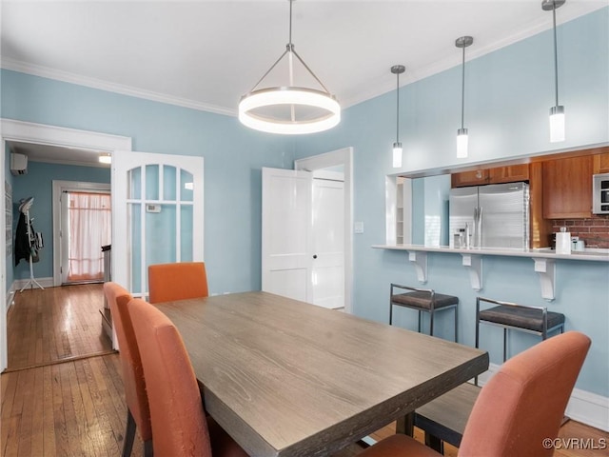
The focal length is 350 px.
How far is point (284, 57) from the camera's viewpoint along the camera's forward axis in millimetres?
2793

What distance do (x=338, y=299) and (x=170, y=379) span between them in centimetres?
429

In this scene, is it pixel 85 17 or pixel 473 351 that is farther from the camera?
pixel 85 17

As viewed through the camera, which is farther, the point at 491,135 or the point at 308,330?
the point at 491,135

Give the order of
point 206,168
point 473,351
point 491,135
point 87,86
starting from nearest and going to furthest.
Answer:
point 473,351
point 491,135
point 87,86
point 206,168

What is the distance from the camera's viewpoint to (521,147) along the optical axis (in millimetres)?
2430

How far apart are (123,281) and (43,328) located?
1.77m

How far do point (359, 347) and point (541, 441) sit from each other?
0.68 meters

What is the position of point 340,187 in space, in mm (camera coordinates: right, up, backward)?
(529, 613, -5156)

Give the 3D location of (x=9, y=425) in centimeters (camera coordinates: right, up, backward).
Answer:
(-182, -122, -215)

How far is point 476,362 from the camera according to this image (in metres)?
1.32

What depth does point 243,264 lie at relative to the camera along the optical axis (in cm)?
418

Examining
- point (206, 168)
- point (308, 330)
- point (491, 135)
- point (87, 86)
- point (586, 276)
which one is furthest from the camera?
point (206, 168)

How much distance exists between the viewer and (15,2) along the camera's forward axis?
211cm

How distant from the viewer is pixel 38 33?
246 centimetres

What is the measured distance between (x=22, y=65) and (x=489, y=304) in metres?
4.29

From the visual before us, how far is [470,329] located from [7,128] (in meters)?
4.13

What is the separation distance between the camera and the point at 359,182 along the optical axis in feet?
12.0

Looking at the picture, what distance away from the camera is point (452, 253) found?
9.46ft

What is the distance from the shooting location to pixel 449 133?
2.86 meters

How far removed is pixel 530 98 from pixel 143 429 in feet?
9.79

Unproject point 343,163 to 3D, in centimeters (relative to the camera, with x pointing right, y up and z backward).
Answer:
(43, 72, -386)

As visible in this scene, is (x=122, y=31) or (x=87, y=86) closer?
(x=122, y=31)
